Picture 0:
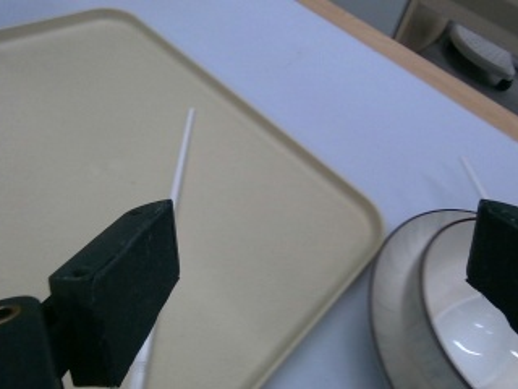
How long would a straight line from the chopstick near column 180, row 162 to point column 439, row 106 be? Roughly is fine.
About 296 mm apart.
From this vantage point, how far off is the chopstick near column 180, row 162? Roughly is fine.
About 286 mm from the camera.
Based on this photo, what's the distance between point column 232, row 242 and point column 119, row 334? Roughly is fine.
Approximately 177 mm.
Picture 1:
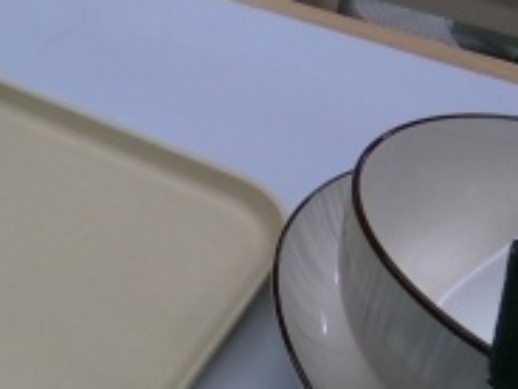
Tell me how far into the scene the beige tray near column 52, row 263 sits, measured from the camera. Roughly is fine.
215 mm or so.
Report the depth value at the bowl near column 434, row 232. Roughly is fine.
The bowl near column 434, row 232 sits about 200 mm away.
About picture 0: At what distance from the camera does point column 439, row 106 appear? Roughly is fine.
Maybe 385 mm.
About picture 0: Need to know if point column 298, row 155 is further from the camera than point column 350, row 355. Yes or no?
Yes
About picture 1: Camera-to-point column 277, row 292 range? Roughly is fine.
The camera is 183 mm from point column 277, row 292.
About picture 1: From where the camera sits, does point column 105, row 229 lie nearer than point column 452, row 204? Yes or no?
No
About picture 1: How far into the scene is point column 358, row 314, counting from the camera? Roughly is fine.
Around 156 mm.
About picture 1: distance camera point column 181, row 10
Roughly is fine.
Around 443 mm.
